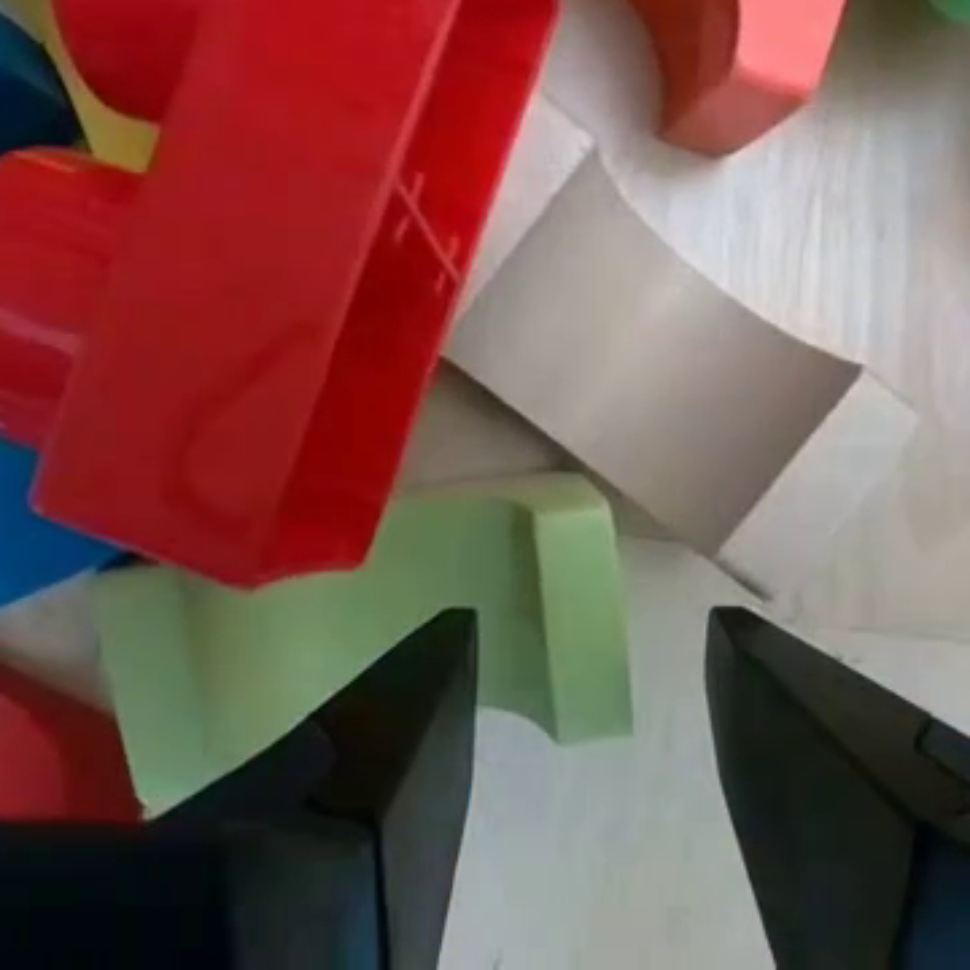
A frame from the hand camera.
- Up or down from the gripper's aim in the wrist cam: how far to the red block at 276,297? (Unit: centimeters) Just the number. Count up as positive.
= 5
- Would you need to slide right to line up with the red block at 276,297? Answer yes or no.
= No
